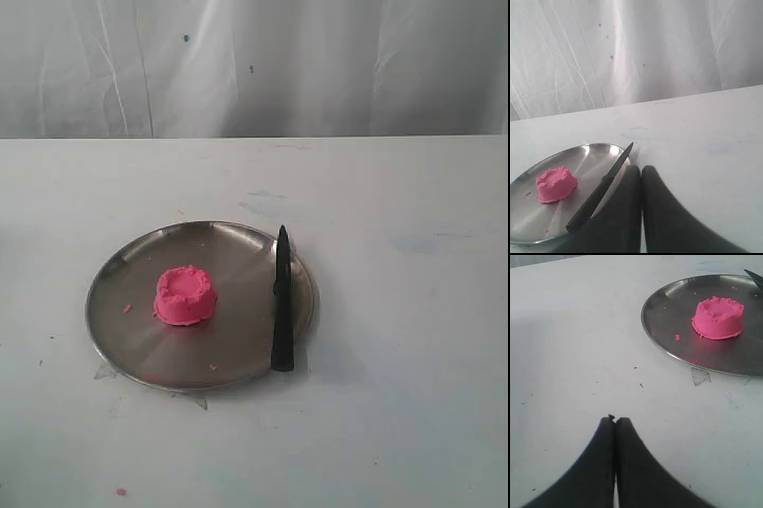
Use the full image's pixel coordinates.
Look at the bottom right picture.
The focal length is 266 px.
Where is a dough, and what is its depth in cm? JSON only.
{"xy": [717, 318], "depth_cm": 36.0}
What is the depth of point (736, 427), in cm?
26.8
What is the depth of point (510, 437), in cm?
27.7
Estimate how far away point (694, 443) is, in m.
0.256
